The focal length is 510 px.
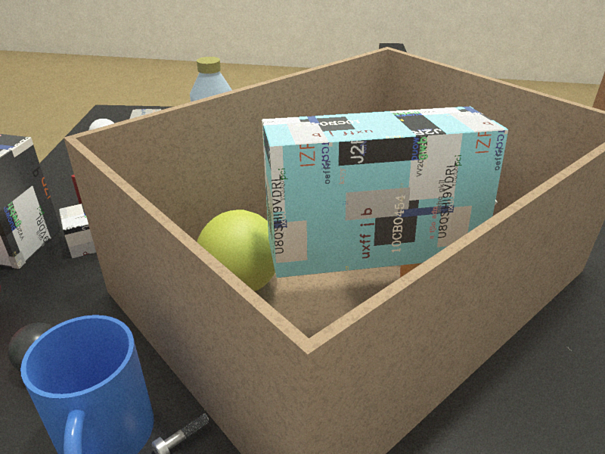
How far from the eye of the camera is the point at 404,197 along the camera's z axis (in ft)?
1.287

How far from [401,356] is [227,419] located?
142mm

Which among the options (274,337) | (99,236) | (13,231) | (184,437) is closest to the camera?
(274,337)

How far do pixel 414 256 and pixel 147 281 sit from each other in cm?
21.3

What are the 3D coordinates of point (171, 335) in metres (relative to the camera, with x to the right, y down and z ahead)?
(-0.102, 0.085, 0.399)

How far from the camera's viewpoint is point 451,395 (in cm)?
41.9

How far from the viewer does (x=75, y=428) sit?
30.8 centimetres

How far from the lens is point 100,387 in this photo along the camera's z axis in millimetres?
320

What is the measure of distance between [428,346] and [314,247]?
0.381ft

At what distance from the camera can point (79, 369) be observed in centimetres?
39.0

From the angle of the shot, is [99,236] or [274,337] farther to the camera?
[99,236]

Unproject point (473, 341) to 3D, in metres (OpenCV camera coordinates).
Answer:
(0.133, 0.089, 0.398)

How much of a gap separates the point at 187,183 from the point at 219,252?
0.314 feet

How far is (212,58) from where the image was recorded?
66.9 cm

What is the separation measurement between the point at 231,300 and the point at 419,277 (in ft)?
0.339

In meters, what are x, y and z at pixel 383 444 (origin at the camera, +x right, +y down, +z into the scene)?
(0.057, 0.155, 0.364)

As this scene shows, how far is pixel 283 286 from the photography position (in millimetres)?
521

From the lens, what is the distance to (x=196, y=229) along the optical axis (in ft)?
1.803

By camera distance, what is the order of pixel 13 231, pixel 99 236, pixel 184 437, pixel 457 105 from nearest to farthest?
pixel 184 437
pixel 99 236
pixel 13 231
pixel 457 105

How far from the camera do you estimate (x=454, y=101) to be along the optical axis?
22.98 inches

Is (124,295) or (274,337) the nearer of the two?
(274,337)

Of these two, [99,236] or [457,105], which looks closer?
[99,236]

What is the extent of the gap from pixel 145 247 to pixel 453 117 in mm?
256
